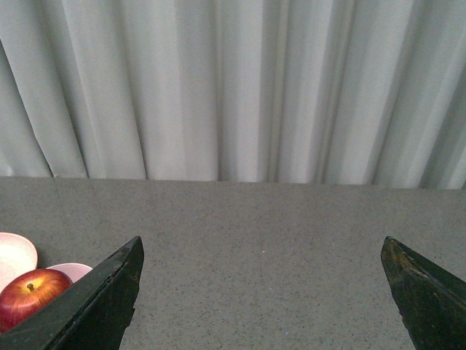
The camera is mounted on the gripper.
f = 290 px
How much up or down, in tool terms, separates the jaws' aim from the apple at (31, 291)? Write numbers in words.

Twenty-one centimetres down.

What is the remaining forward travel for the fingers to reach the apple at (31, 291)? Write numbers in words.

Fourteen centimetres.

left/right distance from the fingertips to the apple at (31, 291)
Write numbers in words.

Twenty-four centimetres left.

